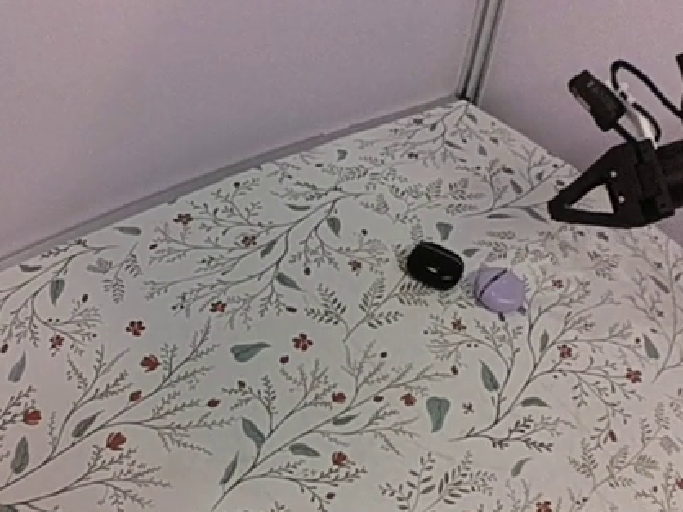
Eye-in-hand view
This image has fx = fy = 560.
Say the depth of the spot at (319, 337). [m] Reply in plain English. 0.465 metres from the camera.
Estimate the distance between the camera and the spot at (420, 44). [m] Reply in plain English. Estimated at 0.753 metres.
If you measured straight from the spot at (131, 434) to the spot at (33, 295) with a ruler, what would you get, in m? Reply in plain English. About 0.179 metres apart.
How far is the spot at (420, 44) from the spot at (214, 404), in m? Reply in plain English. They're about 0.579 metres apart.
depth from camera for the spot at (214, 404)
[m] Reply in plain English. The camera is 0.404 metres from the spot at (214, 404).
Let me know the depth of the spot at (33, 295). [m] Reply in plain English. It's about 0.456 metres away.
What's the distance to the spot at (177, 238) from the camera position, in m? Reply in plain English. Around 0.532 metres.
